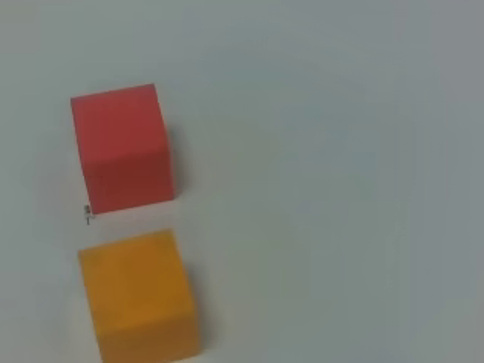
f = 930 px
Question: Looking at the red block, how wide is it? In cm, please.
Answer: 4.0 centimetres or so.

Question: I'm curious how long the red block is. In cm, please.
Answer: Roughly 5.7 centimetres at its longest.

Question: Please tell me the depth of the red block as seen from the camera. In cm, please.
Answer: I'd estimate 42.5 centimetres.

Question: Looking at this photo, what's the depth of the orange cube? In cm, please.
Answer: Roughly 37.3 centimetres.

